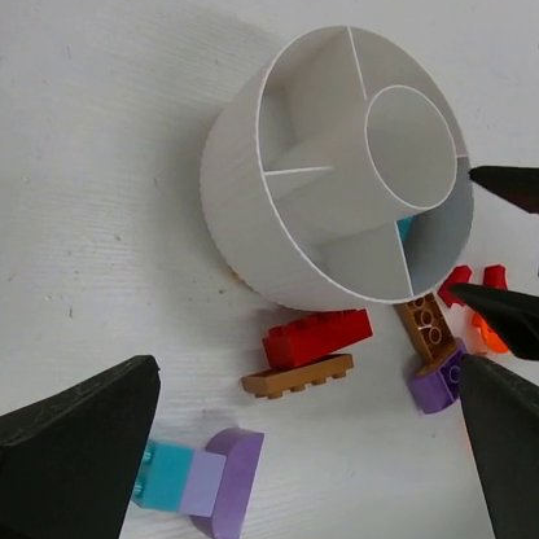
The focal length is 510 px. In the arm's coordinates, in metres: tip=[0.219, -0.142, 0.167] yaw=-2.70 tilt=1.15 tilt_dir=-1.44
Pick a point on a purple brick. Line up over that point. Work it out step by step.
Purple brick: at (198, 496)
Spot straight below the gripper: (149, 379)
Offset right in the picture ≈ 0.020 m
Offset up in the picture ≈ -0.060 m
Picture right, in the arm's axes = (cos(yaw), sin(yaw)) = (cos(-2.70), sin(-2.70)) = (-0.904, -0.427)
Picture up, in the arm's axes = (-sin(yaw), cos(yaw)) = (0.427, -0.904)
Move = offset right × picture right + offset up × picture up = 0.020 × (-0.904, -0.427) + (-0.060) × (0.427, -0.904) = (-0.044, 0.046) m
Target = tip + move = (0.219, -0.142) + (-0.044, 0.046) = (0.175, -0.096) m
Length of the move = √((-0.044)² + 0.046²) = 0.064 m
Lined up to begin with (within 0.02 m)? 0.064 ≥ 0.02, so no
